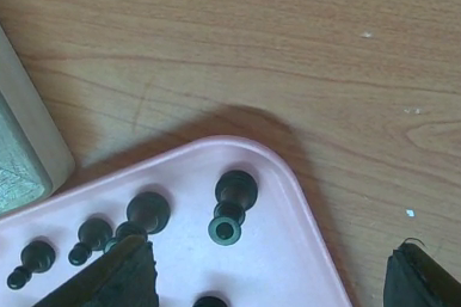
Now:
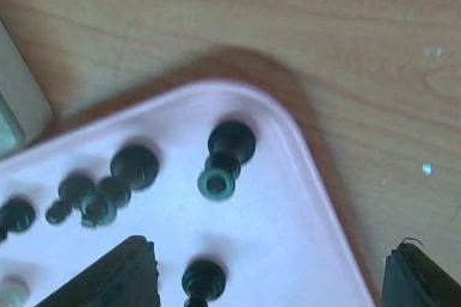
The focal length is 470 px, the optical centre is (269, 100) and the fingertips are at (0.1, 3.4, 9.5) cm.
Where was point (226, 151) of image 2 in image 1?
[232, 199]
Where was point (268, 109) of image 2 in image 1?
[268, 161]
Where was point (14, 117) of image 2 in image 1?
[44, 169]
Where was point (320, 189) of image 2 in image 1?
[315, 231]
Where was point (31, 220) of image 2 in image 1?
[52, 260]
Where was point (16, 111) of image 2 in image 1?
[45, 164]
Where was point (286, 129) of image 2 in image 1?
[284, 178]
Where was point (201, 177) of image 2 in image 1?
[211, 223]
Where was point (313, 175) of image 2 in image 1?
[308, 219]
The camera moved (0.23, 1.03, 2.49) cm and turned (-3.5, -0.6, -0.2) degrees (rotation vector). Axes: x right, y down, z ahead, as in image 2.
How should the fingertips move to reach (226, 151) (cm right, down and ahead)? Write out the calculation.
Match in image 1: (232, 199)
Lens distortion: small
Corrected for the turn = (232, 199) rotated by (3.5, 0.6, 0.2) degrees = (237, 169)
Parallax in y = 169 - 151 = 18 px
Pixels from centre = 169 - 100 = 69 px
Depth = (focal length · move down - pixels from centre · move ahead) / parallax = (470 · 1.03 - 69 · 2.49) / 18 = (484.1 - 171.81) / 18 = 312.29 / 18 = 17.3 cm
Right of the camera = (x - centre x) · depth / focal length = (226 - 269) · 17.3 / 470 = -1.6 cm
Down from the camera = (y - centre y) · depth / focal length = (151 - 100) · 17.3 / 470 = 1.9 cm
From the fingertips = (right, down, depth) - fingertips = (-1.6, 1.9, 17.3) - (0.1, 3.4, 9.5) = (-1.7, -1.5, 7.8) cm
Would the fingertips close on that exact spot? no
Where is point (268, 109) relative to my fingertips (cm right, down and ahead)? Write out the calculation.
Match in image 1: (268, 161)
Lens distortion: small
Corrected for the turn = (268, 161) rotated by (3.5, 0.6, 0.2) degrees = (273, 132)
Parallax in y = 132 - 109 = 23 px
Pixels from centre = 132 - 100 = 32 px
Depth = (focal length · move down - pixels from centre · move ahead) / parallax = (470 · 1.03 - 32 · 2.49) / 23 = (484.1 - 79.68) / 23 = 404.42 / 23 = 17.6 cm
Right of the camera = (x - centre x) · depth / focal length = (268 - 269) · 17.6 / 470 = 0.0 cm
Down from the camera = (y - centre y) · depth / focal length = (109 - 100) · 17.6 / 470 = 0.3 cm
From the fingertips = (right, down, depth) - fingertips = (0.0, 0.3, 17.6) - (0.1, 3.4, 9.5) = (-0.1, -3.1, 8.1) cm
Would the fingertips close on that exact spot? no
